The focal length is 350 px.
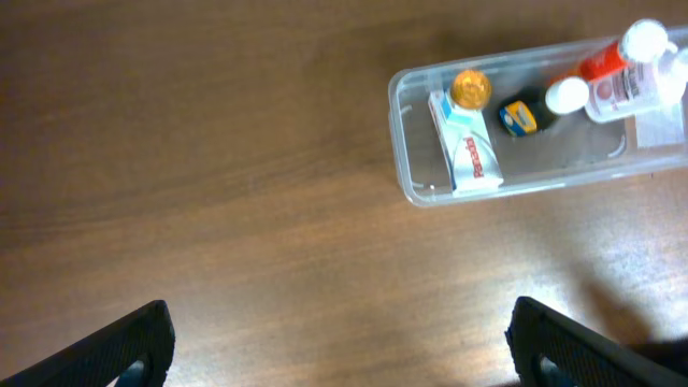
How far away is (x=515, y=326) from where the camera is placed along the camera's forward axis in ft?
0.306

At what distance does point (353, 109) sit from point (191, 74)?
8.07 inches

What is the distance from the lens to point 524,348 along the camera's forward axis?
0.089 meters

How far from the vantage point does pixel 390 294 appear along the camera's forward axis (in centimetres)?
43.9

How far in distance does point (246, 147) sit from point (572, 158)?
40.9 cm

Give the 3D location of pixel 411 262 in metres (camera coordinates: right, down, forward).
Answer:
(0.083, 0.086, 0.439)

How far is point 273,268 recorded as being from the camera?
0.436 metres

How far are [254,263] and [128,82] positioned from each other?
0.904ft

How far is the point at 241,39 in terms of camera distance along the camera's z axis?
431mm

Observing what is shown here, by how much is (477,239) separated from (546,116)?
0.546 ft

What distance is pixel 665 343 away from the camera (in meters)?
0.444

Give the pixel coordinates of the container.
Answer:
[414, 161]

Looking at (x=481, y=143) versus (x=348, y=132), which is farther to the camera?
(x=348, y=132)

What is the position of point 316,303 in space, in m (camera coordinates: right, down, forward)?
(-0.035, 0.137, 0.438)

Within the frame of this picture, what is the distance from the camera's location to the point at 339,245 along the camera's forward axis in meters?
0.437

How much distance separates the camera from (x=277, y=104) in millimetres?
433

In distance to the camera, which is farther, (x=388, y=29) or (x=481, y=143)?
(x=388, y=29)
